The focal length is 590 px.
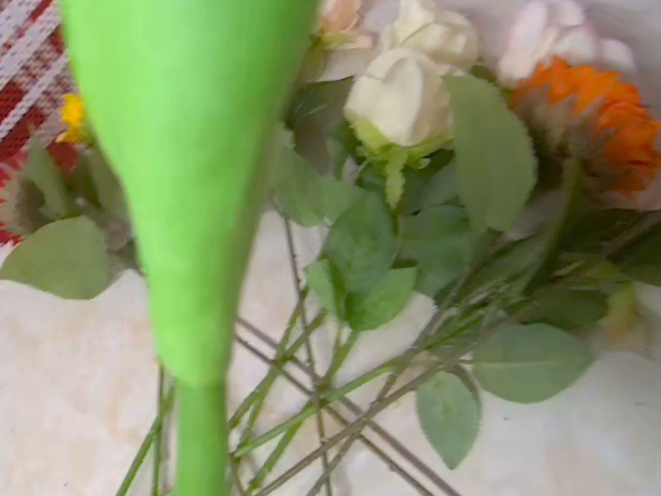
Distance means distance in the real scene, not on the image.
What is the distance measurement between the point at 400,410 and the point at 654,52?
0.28 metres

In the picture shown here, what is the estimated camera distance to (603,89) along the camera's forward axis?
1.168 feet

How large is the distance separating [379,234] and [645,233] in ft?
0.44

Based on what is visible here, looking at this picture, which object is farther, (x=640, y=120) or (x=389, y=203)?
(x=389, y=203)

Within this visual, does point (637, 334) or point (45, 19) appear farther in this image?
point (45, 19)

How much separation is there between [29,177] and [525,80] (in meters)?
0.38

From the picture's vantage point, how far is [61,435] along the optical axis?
41.6 centimetres

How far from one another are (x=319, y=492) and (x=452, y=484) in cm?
7.5

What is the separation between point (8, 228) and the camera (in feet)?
1.56

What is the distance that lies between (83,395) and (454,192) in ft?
1.00

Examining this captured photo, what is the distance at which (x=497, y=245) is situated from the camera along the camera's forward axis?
1.249 feet

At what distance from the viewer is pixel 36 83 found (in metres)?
0.55

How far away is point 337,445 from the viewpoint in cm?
37.3

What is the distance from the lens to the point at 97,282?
46.9 cm

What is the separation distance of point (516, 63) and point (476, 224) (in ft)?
0.34

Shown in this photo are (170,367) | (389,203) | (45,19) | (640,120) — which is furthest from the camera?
(45,19)

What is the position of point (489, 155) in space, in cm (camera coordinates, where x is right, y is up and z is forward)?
(8.3, 4.7, 36.5)

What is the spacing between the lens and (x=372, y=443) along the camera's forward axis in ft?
1.18

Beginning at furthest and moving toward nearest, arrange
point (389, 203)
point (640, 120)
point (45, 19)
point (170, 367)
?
point (45, 19)
point (389, 203)
point (640, 120)
point (170, 367)

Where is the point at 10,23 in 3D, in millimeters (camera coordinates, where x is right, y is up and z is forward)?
(-296, 198, 511)

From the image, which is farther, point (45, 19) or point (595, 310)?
point (45, 19)

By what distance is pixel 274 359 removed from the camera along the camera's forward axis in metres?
0.41

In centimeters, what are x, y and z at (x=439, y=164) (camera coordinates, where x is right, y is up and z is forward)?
(6.7, 5.0, 42.8)
